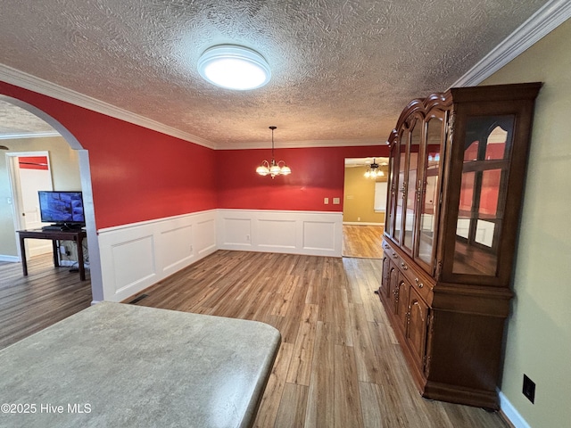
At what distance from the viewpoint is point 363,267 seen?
4348 mm

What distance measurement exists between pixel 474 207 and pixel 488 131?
509 millimetres

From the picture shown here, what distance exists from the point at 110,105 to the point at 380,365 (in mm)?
3919

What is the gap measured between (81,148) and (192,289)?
7.15 feet

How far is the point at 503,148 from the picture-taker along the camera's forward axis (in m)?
1.49

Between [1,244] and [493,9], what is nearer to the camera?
[493,9]

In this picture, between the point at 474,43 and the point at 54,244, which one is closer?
the point at 474,43

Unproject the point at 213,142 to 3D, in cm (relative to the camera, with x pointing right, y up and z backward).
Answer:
(-154, 154, -498)

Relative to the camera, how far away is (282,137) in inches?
177

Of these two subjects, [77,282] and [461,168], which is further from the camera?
[77,282]

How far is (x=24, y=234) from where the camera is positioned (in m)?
3.70

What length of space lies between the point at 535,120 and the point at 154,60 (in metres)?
2.54

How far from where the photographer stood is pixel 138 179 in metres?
3.25

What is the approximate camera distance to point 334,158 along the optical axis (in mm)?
4816

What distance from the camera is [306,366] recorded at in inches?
76.2

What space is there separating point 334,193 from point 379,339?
10.2 feet

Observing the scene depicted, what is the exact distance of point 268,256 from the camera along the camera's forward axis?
16.5ft

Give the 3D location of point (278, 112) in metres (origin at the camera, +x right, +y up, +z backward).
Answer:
(-0.09, 1.29, -2.97)

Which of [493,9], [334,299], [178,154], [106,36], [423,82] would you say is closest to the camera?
[493,9]

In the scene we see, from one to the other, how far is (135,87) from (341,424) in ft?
10.5

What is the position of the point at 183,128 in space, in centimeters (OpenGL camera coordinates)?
(-167, 139, -380)

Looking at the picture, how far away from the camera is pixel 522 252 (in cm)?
145

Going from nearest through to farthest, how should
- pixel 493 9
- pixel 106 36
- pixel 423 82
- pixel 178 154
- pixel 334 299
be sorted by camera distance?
pixel 493 9, pixel 106 36, pixel 423 82, pixel 334 299, pixel 178 154
